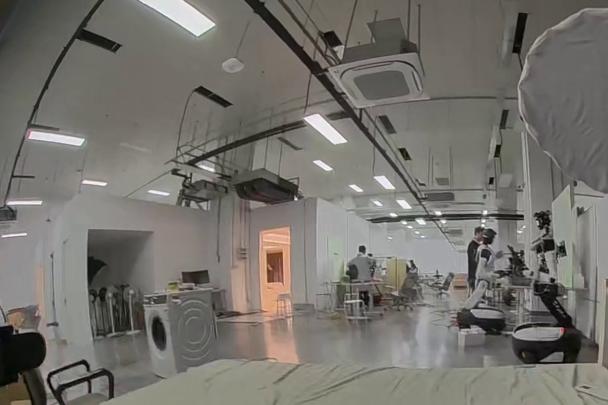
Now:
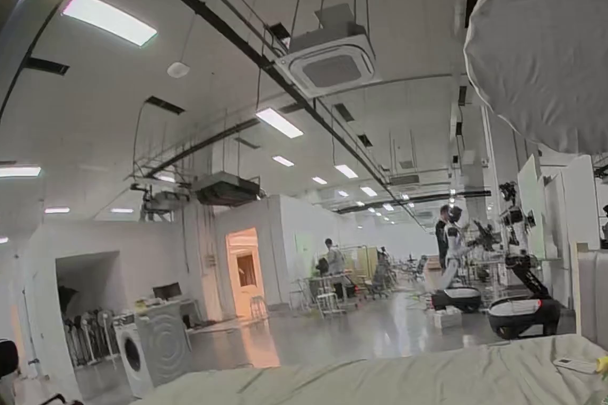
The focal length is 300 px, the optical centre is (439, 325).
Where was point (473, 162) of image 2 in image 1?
[509, 186]
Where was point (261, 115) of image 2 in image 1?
[307, 119]
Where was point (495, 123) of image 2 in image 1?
[536, 153]
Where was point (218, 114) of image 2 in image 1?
[265, 112]
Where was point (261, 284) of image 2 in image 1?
[289, 282]
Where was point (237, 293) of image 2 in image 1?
[264, 288]
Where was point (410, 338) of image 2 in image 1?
[429, 352]
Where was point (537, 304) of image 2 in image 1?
[561, 332]
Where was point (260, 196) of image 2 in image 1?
[297, 196]
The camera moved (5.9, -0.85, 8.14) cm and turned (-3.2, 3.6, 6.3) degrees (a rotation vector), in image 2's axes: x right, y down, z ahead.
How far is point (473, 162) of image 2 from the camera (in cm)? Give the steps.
Match in image 1: (509, 186)
Lens distortion: too large to triangulate
Depth by eye ≈ 706.5 cm
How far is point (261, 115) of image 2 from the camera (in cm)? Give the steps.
Match in image 1: (307, 119)
Lens distortion: too large to triangulate
Depth by eye ≈ 320.4 cm
